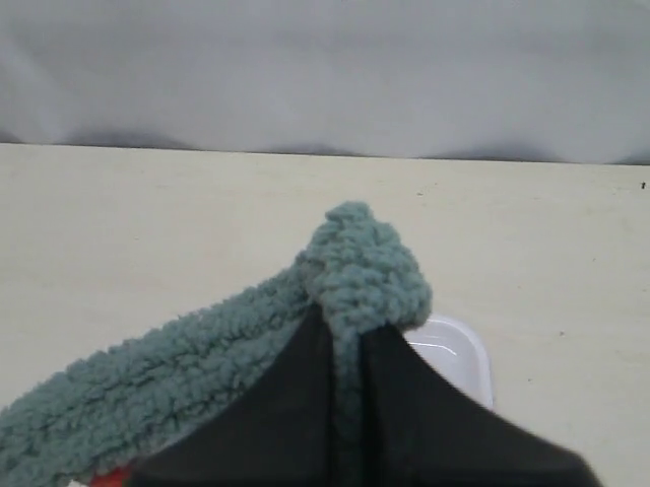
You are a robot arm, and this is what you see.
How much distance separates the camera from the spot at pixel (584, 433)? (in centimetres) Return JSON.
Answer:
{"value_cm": 31.3}
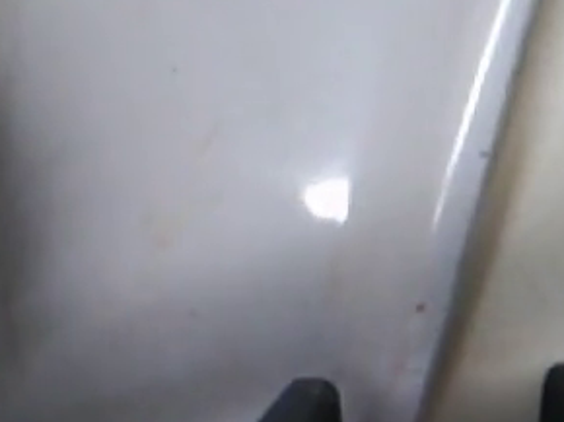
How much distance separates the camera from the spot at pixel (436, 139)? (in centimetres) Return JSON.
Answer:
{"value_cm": 12.5}
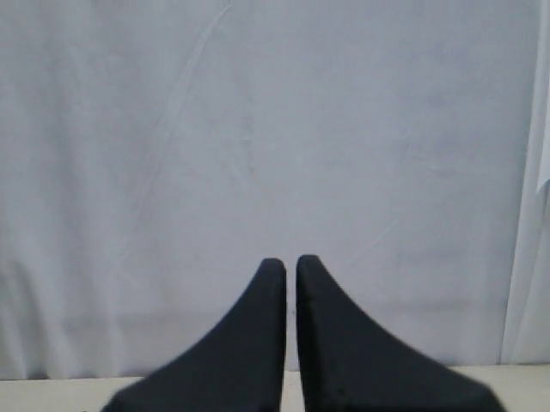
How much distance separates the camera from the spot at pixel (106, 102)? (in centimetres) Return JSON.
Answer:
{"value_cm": 74.1}
